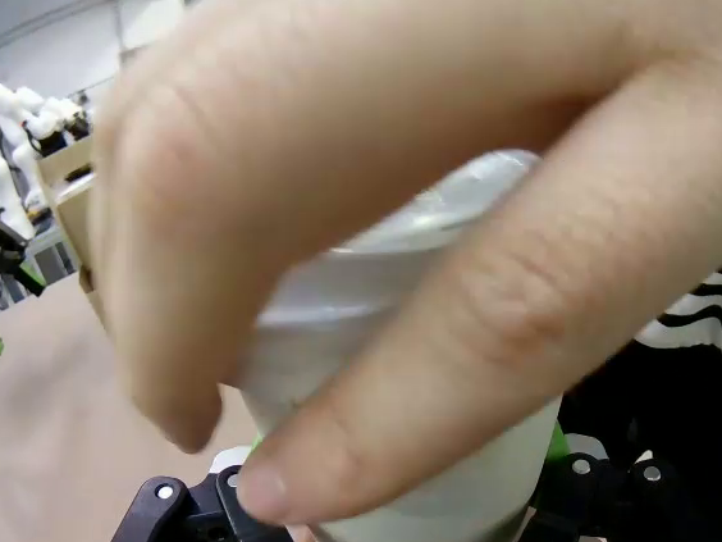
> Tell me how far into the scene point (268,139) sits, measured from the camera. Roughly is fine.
Roughly 5 centimetres.
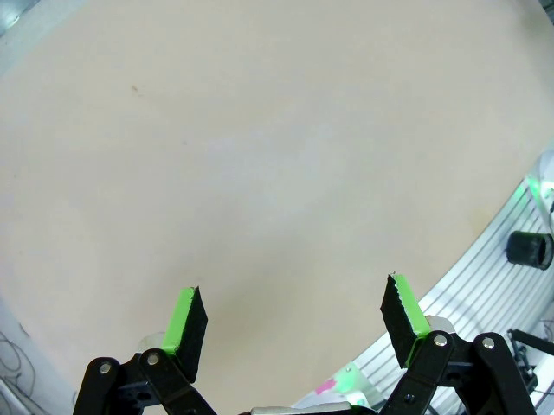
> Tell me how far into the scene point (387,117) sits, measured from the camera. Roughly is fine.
Roughly 38 centimetres.
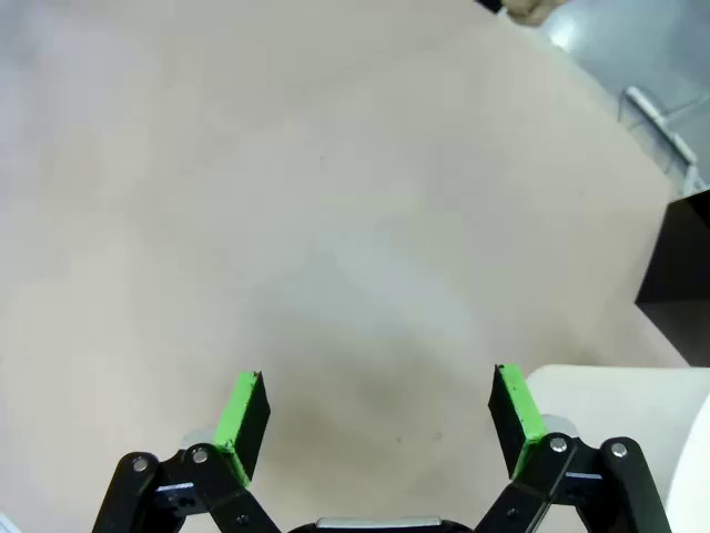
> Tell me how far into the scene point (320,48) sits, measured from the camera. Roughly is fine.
Roughly 27 centimetres.
